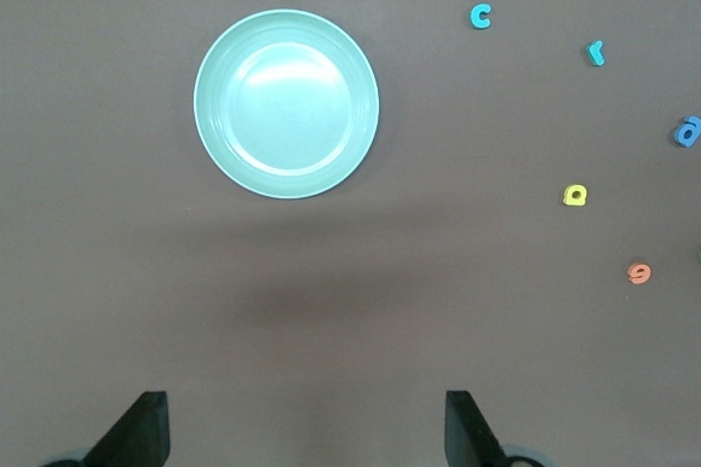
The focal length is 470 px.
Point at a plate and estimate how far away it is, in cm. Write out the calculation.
Pixel: (287, 101)
Opposite edges: (286, 10), (286, 197)
Apparent size = 197 - 10 = 187 px
Real size ~ 19.6 cm
Distance from the camera = focal length * real size / apparent size = 470 * 19.6 / 187 = 49.3 cm
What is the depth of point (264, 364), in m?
0.591
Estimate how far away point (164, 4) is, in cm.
49.3
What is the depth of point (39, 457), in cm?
60.5
